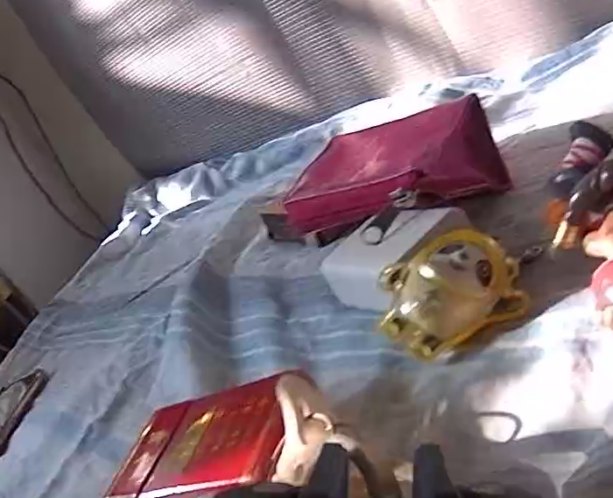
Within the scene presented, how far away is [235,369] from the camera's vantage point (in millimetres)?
322

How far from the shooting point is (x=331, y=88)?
54.8 cm

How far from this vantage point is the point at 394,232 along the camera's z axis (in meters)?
0.283

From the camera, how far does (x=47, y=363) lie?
52.6 centimetres

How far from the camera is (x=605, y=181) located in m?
0.189

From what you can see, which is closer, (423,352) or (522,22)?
(423,352)

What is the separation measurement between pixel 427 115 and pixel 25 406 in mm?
367

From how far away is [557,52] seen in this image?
40.5 cm

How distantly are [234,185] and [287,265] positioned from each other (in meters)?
0.272

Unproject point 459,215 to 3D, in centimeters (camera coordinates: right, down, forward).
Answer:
(6.5, -1.5, 27.5)

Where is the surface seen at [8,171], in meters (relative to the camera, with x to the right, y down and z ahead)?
(-0.394, -0.108, 0.800)

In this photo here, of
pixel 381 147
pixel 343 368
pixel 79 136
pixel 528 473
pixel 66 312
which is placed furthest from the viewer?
pixel 79 136

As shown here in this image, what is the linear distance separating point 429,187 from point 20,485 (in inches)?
11.48

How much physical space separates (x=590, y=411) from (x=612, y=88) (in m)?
0.242

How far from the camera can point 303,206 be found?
0.339 m

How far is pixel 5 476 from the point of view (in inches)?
14.87

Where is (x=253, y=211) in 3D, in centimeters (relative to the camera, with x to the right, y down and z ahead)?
(-4.0, -2.9, 49.3)

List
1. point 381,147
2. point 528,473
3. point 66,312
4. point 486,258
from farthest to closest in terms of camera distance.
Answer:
1. point 66,312
2. point 381,147
3. point 486,258
4. point 528,473

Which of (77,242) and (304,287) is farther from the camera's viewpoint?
(77,242)

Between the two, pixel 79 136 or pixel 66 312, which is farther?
pixel 79 136

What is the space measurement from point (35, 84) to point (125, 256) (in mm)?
263

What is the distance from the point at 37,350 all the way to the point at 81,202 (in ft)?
1.010

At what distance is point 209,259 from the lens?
439 millimetres
